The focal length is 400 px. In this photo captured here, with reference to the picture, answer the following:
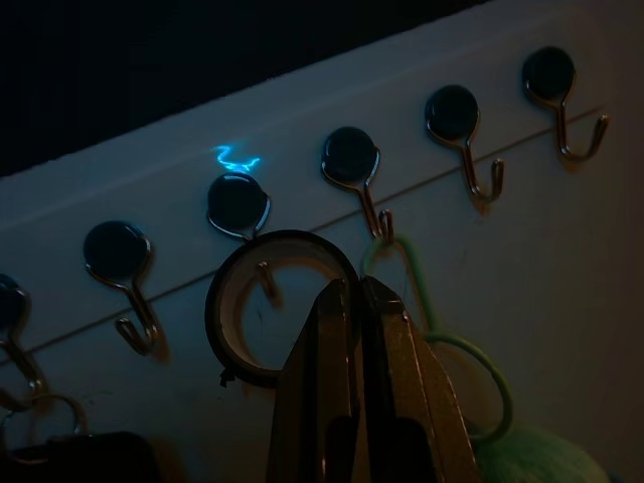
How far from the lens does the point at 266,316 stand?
12.1 centimetres

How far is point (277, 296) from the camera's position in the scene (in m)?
0.124

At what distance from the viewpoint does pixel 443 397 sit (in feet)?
0.230

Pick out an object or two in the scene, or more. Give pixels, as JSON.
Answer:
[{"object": "ring", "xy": [222, 303]}]

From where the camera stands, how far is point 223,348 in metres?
0.107

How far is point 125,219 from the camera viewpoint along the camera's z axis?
0.419ft

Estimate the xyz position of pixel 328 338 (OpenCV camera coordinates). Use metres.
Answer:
(0.001, 0.019, 0.082)

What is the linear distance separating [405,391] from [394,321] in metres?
0.018

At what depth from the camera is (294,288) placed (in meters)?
0.121

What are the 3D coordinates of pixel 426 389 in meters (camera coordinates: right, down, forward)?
(0.018, 0.026, 0.070)

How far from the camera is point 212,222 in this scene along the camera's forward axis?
0.131 m

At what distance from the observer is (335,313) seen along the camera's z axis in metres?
0.088

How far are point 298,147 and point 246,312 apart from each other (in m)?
0.059
